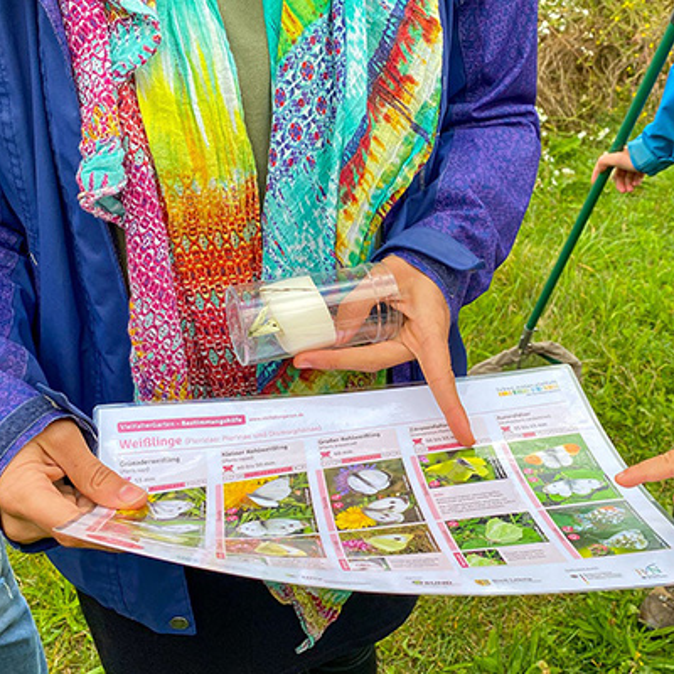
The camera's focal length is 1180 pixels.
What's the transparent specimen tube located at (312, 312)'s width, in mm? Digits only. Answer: 48
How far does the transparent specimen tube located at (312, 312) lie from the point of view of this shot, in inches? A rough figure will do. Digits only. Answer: 29
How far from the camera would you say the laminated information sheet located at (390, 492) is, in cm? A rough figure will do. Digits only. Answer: 75
